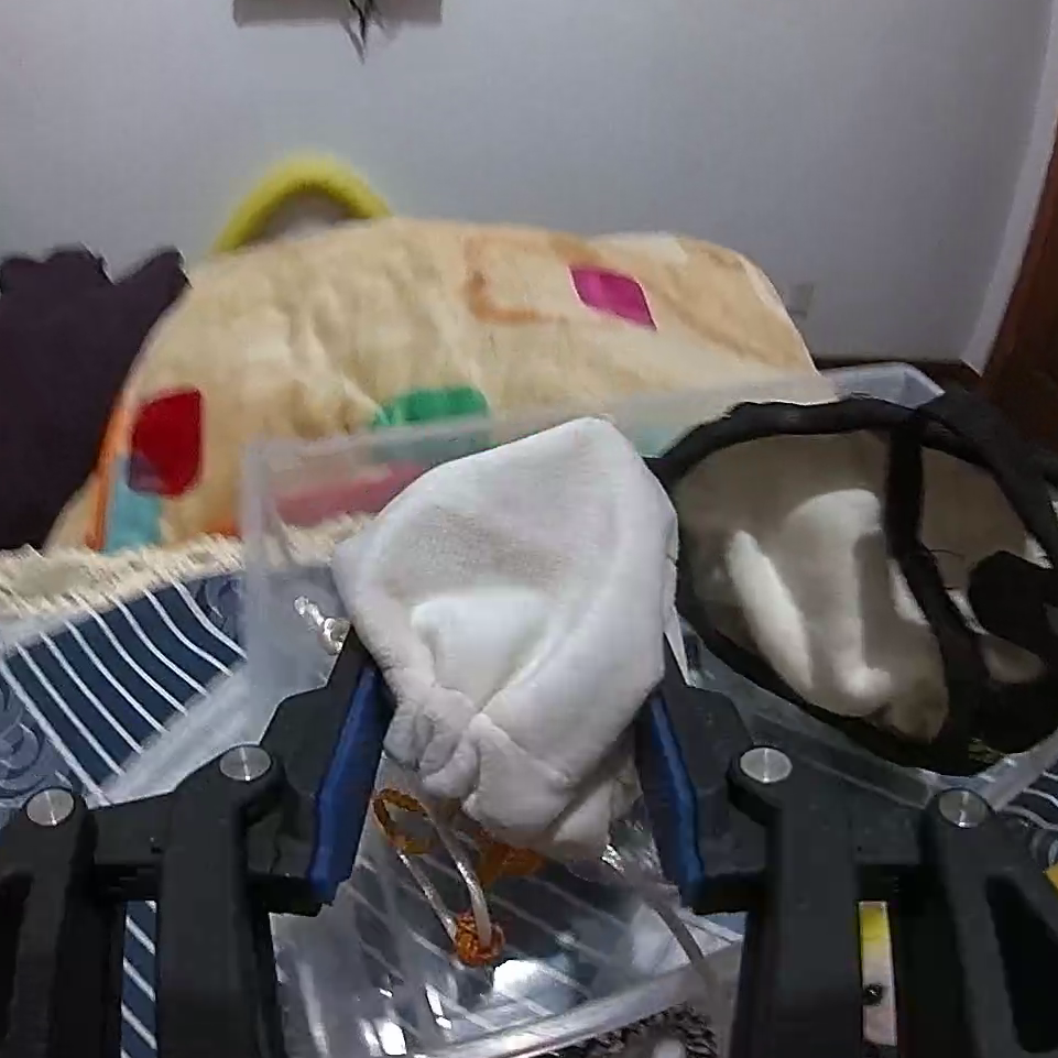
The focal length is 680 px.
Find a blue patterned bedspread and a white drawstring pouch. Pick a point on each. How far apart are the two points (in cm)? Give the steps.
Blue patterned bedspread: at (72, 691), depth ≈ 18.6 cm
White drawstring pouch: at (523, 603), depth ≈ 9.5 cm
Difference in the image plane ≈ 16.2 cm
Depth difference = 18.6 - 9.5 = 9.1 cm
Total distance = sqrt(difference in the image plane^2 + depth difference^2) = sqrt(16.2^2 + 9.1^2) = 18.6 cm
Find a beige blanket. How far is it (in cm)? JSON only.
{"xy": [446, 316], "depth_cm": 59.4}
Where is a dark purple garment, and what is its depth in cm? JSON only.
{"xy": [39, 404], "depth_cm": 48.0}
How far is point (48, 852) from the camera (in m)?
0.052
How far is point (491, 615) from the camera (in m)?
0.095
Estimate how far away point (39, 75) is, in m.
0.953
